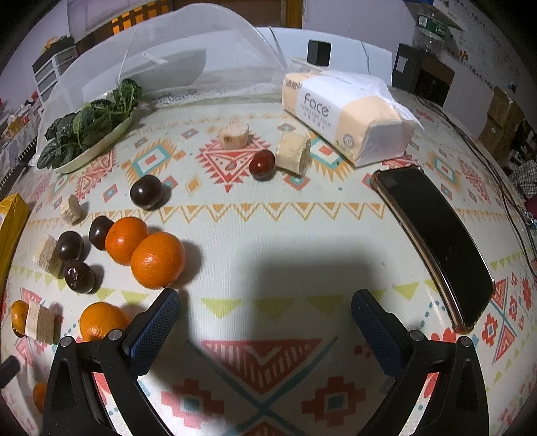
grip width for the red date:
0.021 m
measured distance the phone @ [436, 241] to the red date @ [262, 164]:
0.154 m
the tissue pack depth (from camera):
0.146 m
